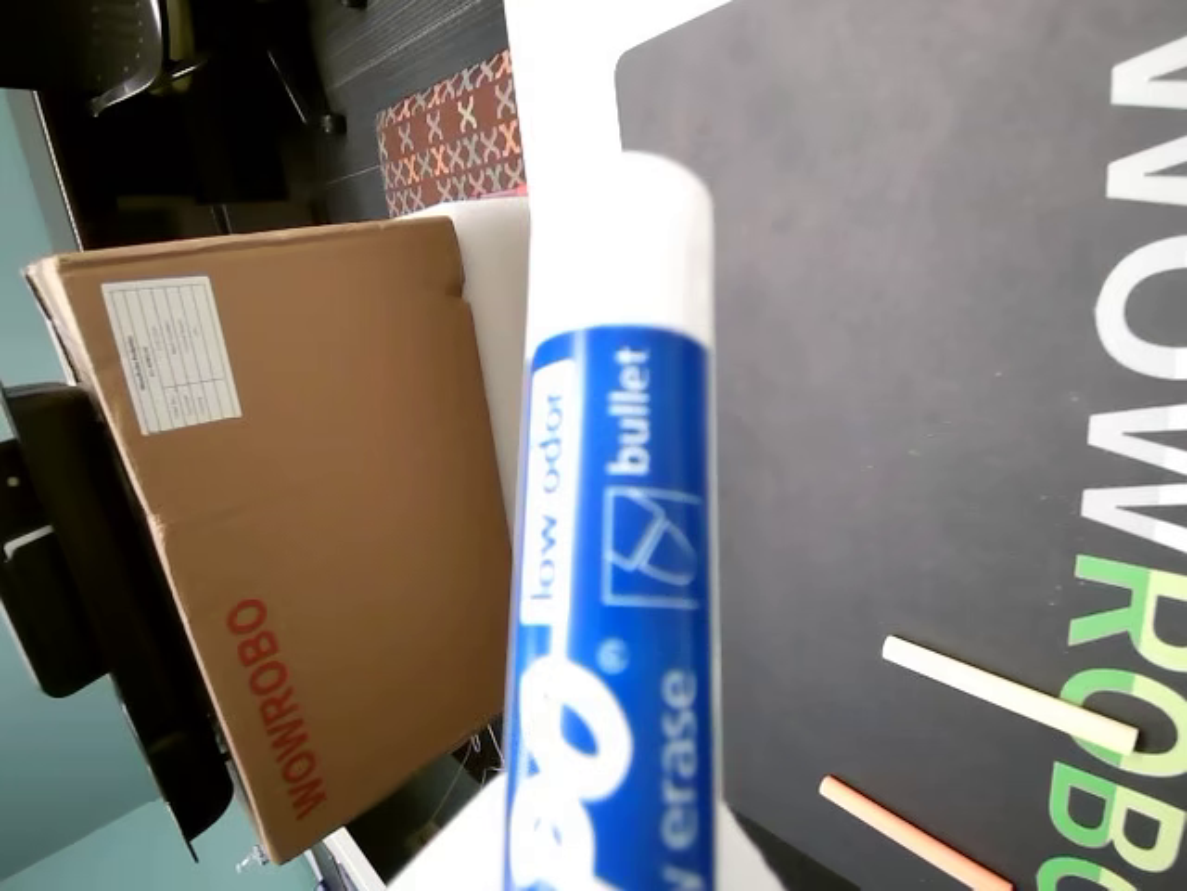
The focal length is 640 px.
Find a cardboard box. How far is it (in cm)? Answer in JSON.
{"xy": [299, 539], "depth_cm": 41.1}
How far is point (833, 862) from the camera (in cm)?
32.9
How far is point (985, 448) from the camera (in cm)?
21.8
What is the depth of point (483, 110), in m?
1.34
